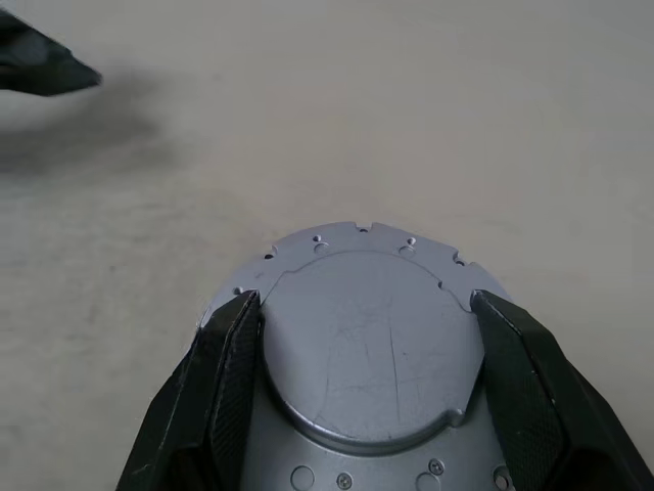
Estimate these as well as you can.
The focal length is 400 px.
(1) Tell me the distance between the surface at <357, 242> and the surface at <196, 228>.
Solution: 3.2 in
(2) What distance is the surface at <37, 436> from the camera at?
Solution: 4.5 in
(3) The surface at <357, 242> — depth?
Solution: 4.5 in
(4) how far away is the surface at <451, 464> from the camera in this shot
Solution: 3.1 in
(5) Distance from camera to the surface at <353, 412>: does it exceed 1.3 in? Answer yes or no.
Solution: Yes
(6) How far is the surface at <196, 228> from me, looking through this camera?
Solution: 6.6 in
